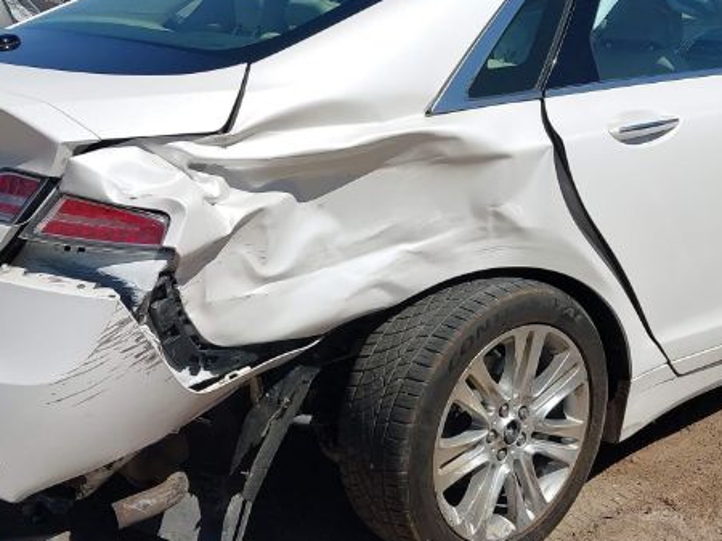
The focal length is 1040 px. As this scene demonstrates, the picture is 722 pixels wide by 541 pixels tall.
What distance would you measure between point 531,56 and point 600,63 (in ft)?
0.83

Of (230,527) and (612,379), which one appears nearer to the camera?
(230,527)

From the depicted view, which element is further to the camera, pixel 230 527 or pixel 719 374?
pixel 719 374

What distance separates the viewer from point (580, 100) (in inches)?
108

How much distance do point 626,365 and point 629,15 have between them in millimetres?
1007

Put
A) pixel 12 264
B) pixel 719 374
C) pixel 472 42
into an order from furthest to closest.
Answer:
1. pixel 719 374
2. pixel 472 42
3. pixel 12 264

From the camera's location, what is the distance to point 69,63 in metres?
2.53

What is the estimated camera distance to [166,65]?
8.03 feet

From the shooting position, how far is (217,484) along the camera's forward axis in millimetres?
2481

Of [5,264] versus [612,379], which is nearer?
[5,264]

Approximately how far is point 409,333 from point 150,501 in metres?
0.71

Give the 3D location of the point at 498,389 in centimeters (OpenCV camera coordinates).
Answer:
(35, 30, 266)

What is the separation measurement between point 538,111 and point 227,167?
89 cm

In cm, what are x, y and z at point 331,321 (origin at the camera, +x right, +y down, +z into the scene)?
(-7, 12, 236)

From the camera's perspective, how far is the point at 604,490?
10.7 feet

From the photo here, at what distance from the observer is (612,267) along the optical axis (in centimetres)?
280

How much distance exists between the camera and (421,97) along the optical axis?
246cm

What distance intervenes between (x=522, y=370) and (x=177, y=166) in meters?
1.08

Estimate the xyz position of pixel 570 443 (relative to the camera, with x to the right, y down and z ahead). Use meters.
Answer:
(0.58, 0.48, 2.86)

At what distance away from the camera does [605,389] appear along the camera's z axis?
2906 mm

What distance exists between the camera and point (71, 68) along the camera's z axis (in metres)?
2.47

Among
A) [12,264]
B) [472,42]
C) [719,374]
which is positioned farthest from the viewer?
[719,374]

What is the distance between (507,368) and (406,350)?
355 mm
